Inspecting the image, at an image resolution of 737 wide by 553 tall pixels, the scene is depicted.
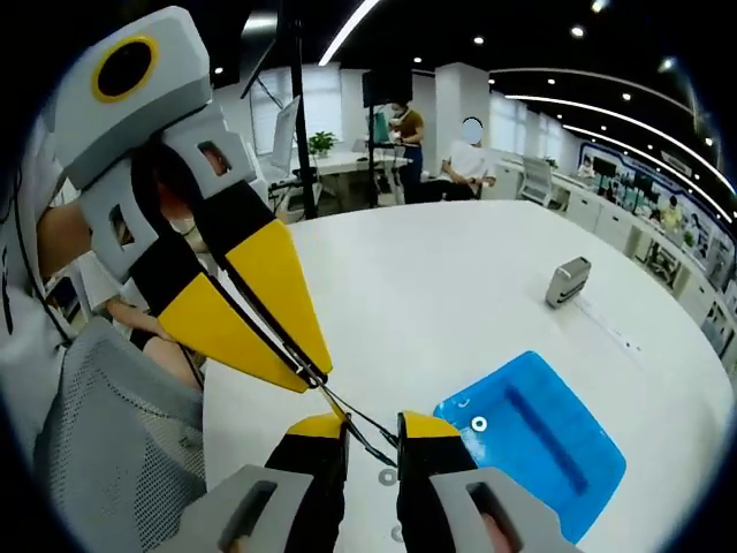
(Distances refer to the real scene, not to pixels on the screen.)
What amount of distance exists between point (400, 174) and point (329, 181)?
2.500 ft

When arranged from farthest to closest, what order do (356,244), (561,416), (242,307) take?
(356,244) > (242,307) > (561,416)

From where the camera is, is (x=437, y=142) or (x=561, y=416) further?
(x=437, y=142)

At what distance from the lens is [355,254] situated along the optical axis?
18.41 inches

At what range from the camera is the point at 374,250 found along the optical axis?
0.476 m

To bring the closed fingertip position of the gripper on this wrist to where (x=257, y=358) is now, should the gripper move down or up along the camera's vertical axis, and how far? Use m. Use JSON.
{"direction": "up", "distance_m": 0.043}

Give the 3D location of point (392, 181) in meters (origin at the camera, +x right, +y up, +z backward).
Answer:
(0.186, 1.019, -2.076)

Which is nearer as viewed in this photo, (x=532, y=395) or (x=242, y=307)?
(x=532, y=395)

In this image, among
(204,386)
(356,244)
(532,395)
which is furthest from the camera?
(356,244)

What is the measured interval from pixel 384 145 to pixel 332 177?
3.119 feet

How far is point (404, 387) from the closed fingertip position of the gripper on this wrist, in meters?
0.120

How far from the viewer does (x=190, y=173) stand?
0.198ft

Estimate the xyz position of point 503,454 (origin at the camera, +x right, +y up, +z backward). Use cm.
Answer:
(12.1, -14.9, -16.2)

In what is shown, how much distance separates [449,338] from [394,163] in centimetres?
200.2

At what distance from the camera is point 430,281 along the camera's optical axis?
1.266 feet

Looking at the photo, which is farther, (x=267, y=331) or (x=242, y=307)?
(x=242, y=307)

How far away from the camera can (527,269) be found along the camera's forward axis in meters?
0.415

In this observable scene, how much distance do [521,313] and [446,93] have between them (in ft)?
12.163

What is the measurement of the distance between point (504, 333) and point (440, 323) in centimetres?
9.1

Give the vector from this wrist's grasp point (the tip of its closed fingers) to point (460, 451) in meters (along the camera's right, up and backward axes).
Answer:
(0.026, 0.007, 0.059)

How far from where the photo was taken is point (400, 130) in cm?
194.7

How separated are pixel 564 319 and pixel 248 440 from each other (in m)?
0.453

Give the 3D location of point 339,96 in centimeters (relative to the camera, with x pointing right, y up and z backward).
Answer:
(-53.2, 318.7, -299.0)

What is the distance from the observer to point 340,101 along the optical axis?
3.048m

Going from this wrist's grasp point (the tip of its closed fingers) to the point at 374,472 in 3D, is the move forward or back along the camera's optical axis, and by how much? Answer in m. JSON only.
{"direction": "forward", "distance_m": 0.039}

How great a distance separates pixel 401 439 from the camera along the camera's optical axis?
8.3 cm

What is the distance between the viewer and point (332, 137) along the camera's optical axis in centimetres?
262.3
